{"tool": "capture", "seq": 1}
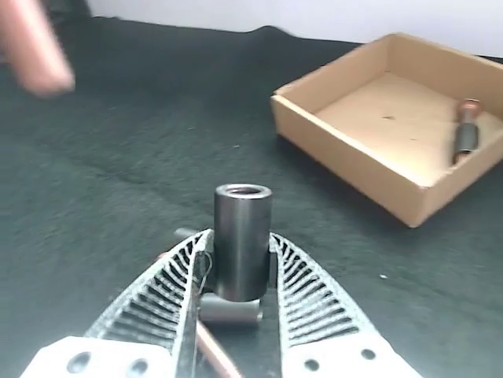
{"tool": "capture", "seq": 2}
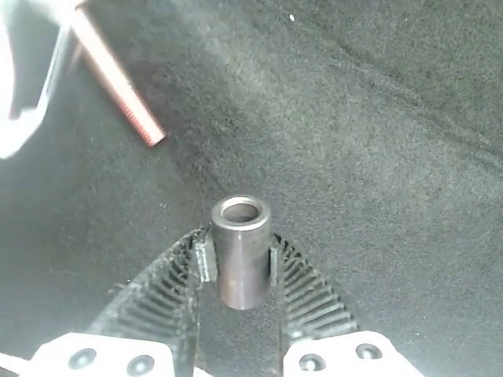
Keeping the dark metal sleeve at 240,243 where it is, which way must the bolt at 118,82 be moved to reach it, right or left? Right.
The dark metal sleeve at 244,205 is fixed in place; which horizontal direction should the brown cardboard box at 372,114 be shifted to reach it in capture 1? Left.
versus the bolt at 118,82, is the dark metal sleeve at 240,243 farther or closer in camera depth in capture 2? Closer.
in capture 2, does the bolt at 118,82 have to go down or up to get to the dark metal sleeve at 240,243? Down.
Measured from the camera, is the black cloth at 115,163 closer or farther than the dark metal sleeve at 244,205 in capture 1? Farther.
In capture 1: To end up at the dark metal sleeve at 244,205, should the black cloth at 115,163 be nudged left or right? Right.
